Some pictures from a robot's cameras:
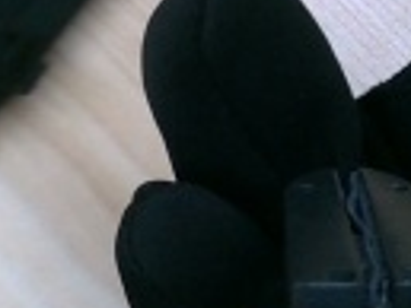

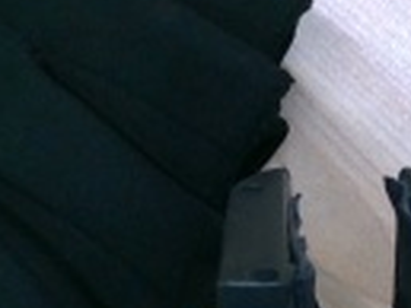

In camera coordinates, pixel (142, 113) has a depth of five inches.
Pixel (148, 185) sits five inches from the camera.
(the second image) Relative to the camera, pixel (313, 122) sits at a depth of six inches.
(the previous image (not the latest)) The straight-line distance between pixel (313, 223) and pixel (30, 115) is five inches.
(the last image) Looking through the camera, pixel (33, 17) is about six inches away.
